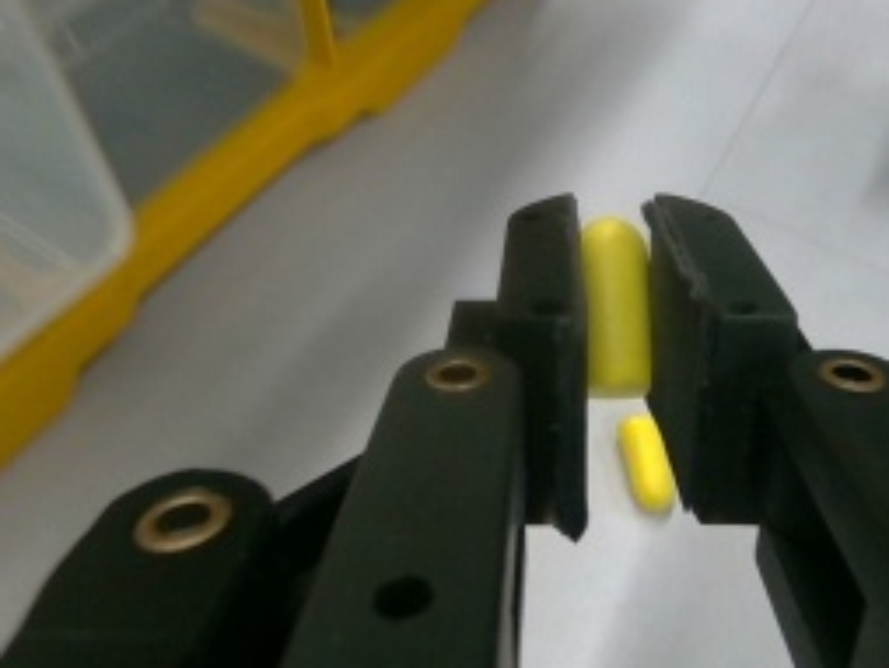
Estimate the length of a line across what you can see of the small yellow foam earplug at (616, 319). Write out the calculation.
Real span ≈ 2.4 cm
Edges: (612, 218), (620, 396)
Apparent span = √((620 − 612)² + (396 − 218)²) = 178 px
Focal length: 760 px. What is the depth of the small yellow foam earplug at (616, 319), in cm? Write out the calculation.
Depth = focal length × real span ÷ apparent span = 760 × 2.4 ÷ 178 = 10.2 cm
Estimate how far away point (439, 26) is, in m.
0.286
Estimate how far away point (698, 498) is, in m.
0.089
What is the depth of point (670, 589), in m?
0.193
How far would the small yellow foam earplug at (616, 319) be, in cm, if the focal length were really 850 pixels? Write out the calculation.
Depth = focal length × real span ÷ apparent span = 850 × 2.4 ÷ 178 = 11.5 cm
